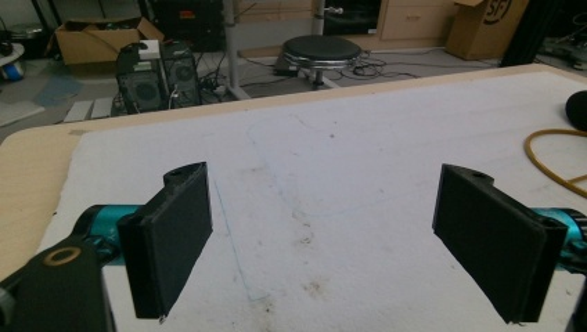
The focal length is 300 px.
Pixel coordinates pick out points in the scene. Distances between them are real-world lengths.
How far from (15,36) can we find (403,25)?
3.161m

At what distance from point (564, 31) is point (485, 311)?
3873 millimetres

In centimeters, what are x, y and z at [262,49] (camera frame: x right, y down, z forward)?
(-26.3, -98.2, 251.5)

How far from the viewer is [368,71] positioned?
2.393 metres

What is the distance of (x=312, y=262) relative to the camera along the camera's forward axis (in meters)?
0.224

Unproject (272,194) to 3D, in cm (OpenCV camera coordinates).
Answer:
(-2.0, 2.6, 28.1)

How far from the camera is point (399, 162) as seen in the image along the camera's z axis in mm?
325

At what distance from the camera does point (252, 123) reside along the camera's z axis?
15.02 inches

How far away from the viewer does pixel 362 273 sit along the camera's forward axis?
0.217 m

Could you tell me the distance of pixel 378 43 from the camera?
2.798 meters

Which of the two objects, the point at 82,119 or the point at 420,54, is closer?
the point at 82,119

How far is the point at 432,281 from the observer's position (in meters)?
0.214

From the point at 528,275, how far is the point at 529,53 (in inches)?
76.44

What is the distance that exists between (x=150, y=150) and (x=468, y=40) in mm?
3075

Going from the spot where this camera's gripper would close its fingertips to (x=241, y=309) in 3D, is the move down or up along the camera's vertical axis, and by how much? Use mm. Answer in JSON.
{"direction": "down", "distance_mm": 86}

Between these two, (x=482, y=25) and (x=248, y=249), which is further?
(x=482, y=25)

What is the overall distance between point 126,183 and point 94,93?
2.058 m

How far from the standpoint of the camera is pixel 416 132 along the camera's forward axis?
376mm

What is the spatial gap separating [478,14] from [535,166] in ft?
9.372

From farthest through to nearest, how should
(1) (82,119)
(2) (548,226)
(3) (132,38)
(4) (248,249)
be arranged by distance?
1. (3) (132,38)
2. (1) (82,119)
3. (4) (248,249)
4. (2) (548,226)

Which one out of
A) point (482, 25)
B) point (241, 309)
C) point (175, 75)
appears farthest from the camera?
point (482, 25)

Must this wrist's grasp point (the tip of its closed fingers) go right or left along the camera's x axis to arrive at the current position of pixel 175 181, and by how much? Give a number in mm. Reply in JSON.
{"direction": "left", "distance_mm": 43}

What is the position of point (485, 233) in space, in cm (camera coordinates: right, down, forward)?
(4.9, 1.7, 7.7)

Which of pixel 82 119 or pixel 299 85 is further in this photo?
pixel 299 85

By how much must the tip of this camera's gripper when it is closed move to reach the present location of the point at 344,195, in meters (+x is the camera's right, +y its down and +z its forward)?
(0.037, 0.020, 0.168)

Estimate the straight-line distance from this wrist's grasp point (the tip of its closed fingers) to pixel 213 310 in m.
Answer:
0.132

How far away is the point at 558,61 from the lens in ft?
8.858
